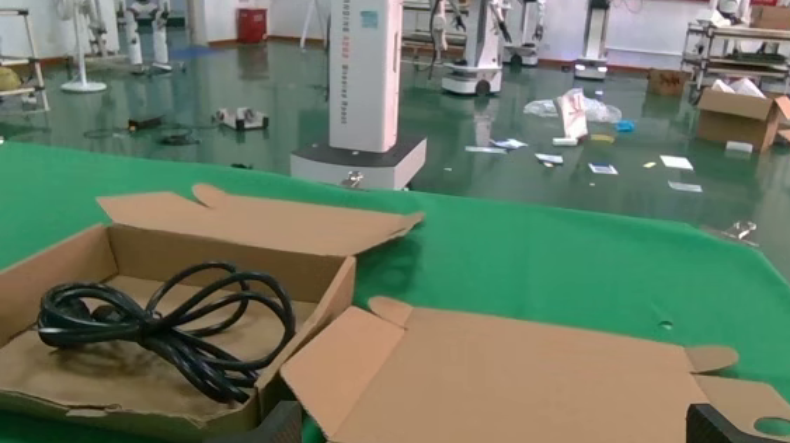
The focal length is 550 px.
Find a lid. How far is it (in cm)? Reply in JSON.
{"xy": [267, 223], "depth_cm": 63.9}
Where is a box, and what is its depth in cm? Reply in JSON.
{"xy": [163, 233], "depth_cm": 51.1}
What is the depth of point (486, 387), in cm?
37.9
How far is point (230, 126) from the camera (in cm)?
402.0
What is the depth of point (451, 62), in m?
5.377
